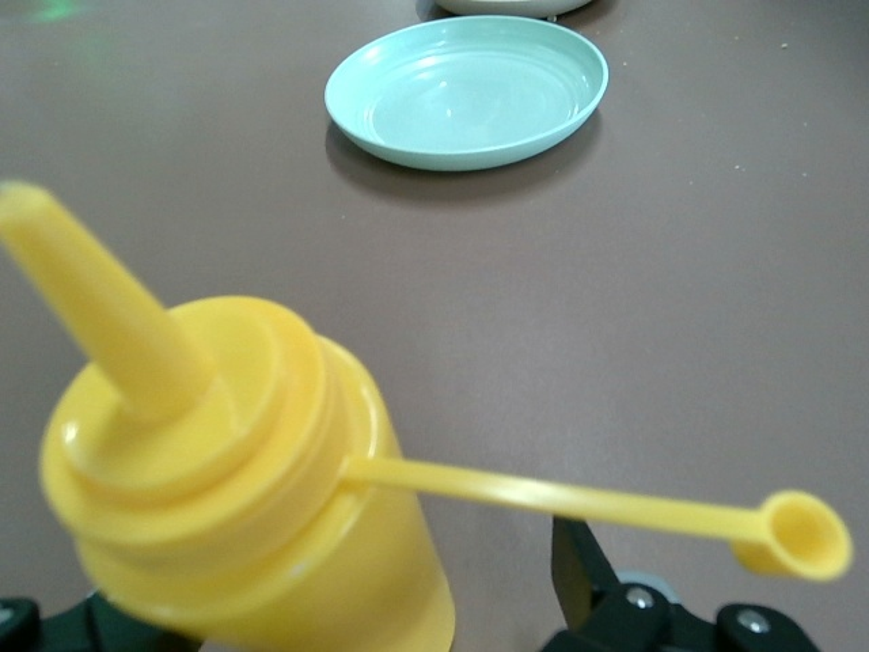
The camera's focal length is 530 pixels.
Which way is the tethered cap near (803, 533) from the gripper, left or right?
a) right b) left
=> a)
